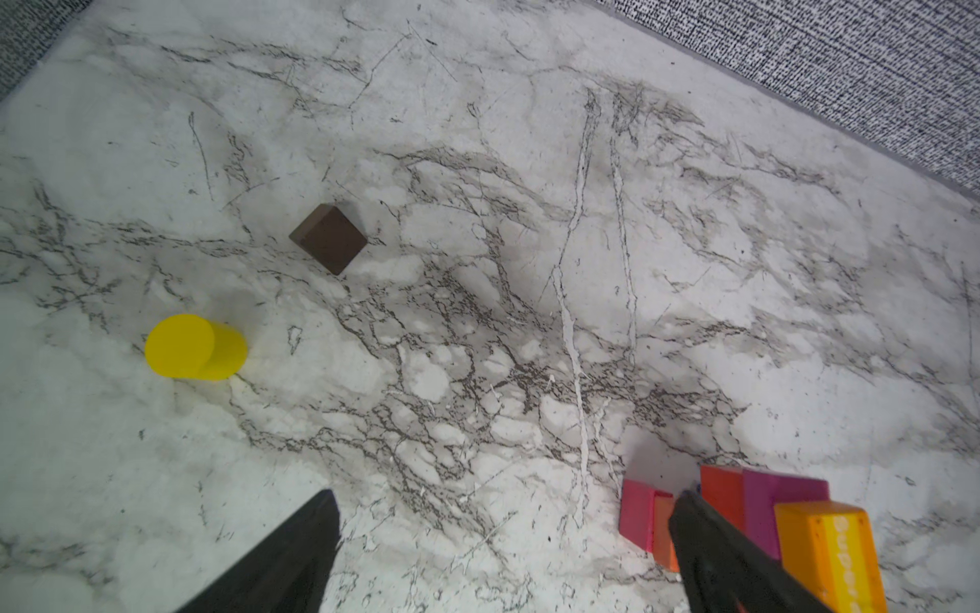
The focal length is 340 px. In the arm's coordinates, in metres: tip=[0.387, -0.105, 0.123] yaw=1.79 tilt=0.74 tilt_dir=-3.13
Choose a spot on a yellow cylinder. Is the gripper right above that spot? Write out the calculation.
Yellow cylinder: at (195, 348)
Spot straight below the gripper: (463, 456)
Error right in the picture ≈ -0.135 m
Error up in the picture ≈ 0.054 m
Picture right, in the arm's axes = (cos(yaw), sin(yaw)) = (cos(1.79), sin(1.79)) = (-0.217, 0.976)
Picture up, in the arm's axes = (-sin(yaw), cos(yaw)) = (-0.976, -0.217)
Move = error right · picture right + error up · picture up = -0.135 · (-0.217, 0.976) + 0.054 · (-0.976, -0.217) = (-0.023, -0.143) m
Goal = tip + move = (0.387, -0.105) + (-0.023, -0.143) = (0.364, -0.248) m
Distance to move = √((-0.023)² + (-0.143)²) = 0.145 m
Lined up (within 0.02 m)? 0.145 ≥ 0.02, so no
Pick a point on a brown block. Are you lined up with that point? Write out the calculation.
Brown block: at (328, 237)
Spot straight below the gripper: (463, 456)
Error right in the picture ≈ -0.086 m
Error up in the picture ≈ 0.121 m
Picture right, in the arm's axes = (cos(yaw), sin(yaw)) = (cos(1.79), sin(1.79)) = (-0.217, 0.976)
Picture up, in the arm's axes = (-sin(yaw), cos(yaw)) = (-0.976, -0.217)
Move = error right · picture right + error up · picture up = -0.086 · (-0.217, 0.976) + 0.121 · (-0.976, -0.217) = (-0.099, -0.110) m
Goal = tip + move = (0.387, -0.105) + (-0.099, -0.110) = (0.288, -0.215) m
Distance to move = √((-0.099)² + (-0.110)²) = 0.148 m
Lined up (within 0.02 m)? 0.148 ≥ 0.02, so no
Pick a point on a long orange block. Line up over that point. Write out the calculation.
Long orange block: at (825, 531)
Spot straight below the gripper: (463, 456)
Error right in the picture ≈ 0.122 m
Error up in the picture ≈ -0.015 m
Picture right, in the arm's axes = (cos(yaw), sin(yaw)) = (cos(1.79), sin(1.79)) = (-0.217, 0.976)
Picture up, in the arm's axes = (-sin(yaw), cos(yaw)) = (-0.976, -0.217)
Move = error right · picture right + error up · picture up = 0.122 · (-0.217, 0.976) + (-0.015) · (-0.976, -0.217) = (-0.012, 0.122) m
Goal = tip + move = (0.387, -0.105) + (-0.012, 0.122) = (0.375, 0.017) m
Distance to move = √((-0.012)² + 0.122²) = 0.123 m
Lined up already (within 0.02 m)? 0.123 ≥ 0.02, so no
